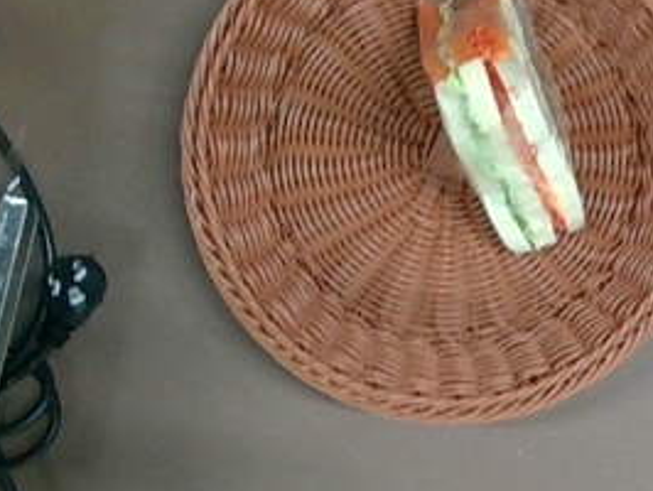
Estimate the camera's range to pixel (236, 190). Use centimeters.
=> I'd say 55.2 cm.
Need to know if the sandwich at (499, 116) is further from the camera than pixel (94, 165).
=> No
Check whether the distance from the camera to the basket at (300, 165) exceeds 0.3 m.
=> Yes
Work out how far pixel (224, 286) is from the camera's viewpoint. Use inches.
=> 21.1 in or so.
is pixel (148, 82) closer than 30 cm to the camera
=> No
